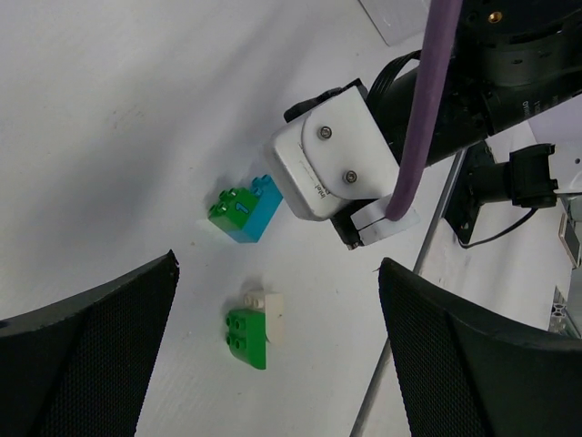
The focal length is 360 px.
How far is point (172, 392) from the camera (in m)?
0.28
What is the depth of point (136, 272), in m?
0.12
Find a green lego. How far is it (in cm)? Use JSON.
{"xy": [247, 325], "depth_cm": 29.6}
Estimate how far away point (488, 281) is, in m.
0.64
